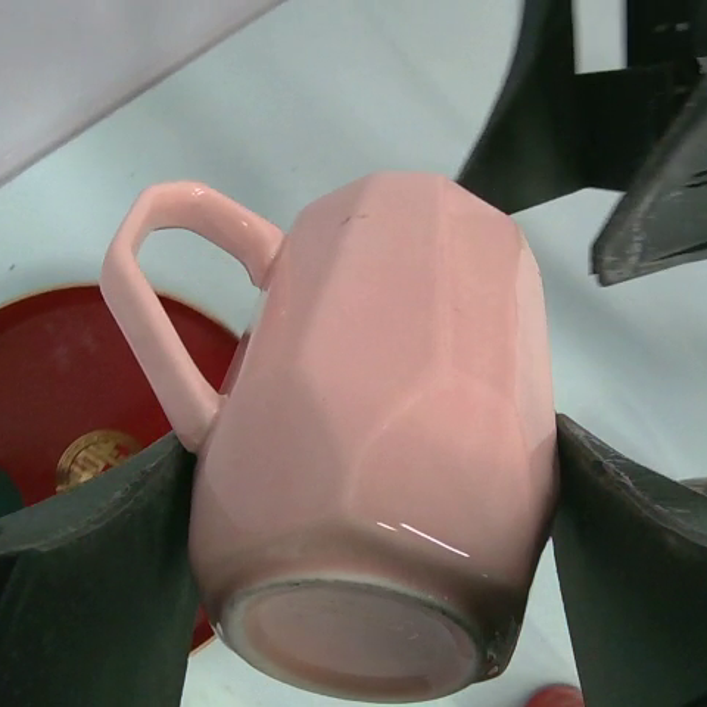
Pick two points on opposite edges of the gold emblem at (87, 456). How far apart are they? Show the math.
Real span ≈ 6.1 cm
Opposite edges: (57, 472), (129, 436)
Span in pixels = √((129 − 57)² + (472 − 436)²) = 80 px
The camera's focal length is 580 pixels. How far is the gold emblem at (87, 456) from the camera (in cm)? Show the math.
Distance = focal length × real span ÷ span in pixels = 580 × 6.1 ÷ 80 = 44.2 cm
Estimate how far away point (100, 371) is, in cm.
46.5
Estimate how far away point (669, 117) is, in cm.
22.8
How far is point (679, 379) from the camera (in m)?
0.541
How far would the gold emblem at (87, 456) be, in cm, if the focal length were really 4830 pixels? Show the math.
Distance = focal length × real span ÷ span in pixels = 4830 × 6.1 ÷ 80 = 368.3 cm
